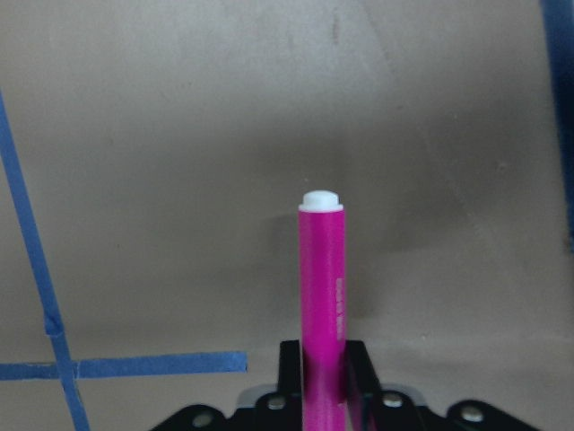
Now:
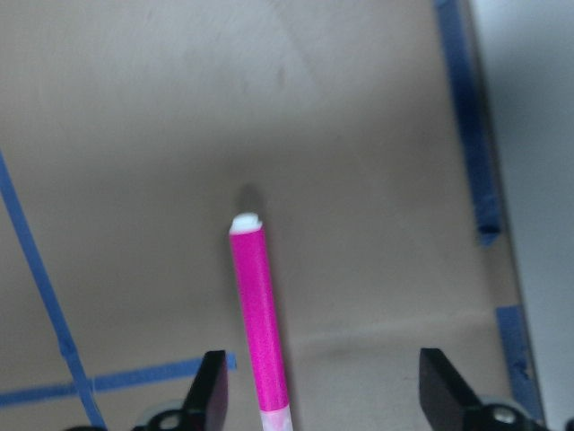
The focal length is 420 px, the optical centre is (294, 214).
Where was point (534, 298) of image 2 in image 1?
out of view
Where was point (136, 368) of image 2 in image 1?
[129, 361]
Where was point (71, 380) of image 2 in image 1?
[53, 361]
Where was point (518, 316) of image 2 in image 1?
out of view
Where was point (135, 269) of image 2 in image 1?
[143, 244]
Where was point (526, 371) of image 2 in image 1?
out of view
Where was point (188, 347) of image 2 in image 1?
[192, 344]
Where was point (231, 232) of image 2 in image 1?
moved
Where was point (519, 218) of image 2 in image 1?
out of view
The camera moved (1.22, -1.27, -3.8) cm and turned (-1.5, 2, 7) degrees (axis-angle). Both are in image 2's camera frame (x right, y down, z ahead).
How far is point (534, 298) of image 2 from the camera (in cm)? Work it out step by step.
Same point in image 1: out of view, so can't triangulate
Estimated depth ≈ 19.5 cm
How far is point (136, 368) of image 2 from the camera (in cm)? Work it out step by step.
Same point in image 1: (129, 361)
Lens distortion: small
Corrected for the turn = (129, 361) rotated by (1.5, -2, -7) degrees = (132, 371)
Parallax in x = 132 - 136 = -4 px, too small to triangulate
Estimated depth ≈ 24.9 cm
